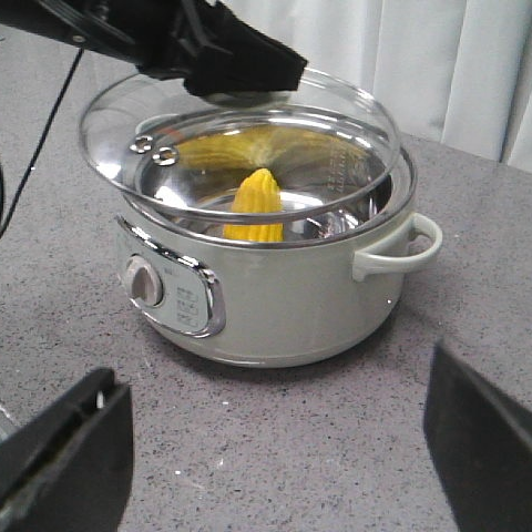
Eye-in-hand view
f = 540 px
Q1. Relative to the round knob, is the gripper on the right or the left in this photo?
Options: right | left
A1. right

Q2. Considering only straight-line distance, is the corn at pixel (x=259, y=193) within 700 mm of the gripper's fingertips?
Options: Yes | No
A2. Yes

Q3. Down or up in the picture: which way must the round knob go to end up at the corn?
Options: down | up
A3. up

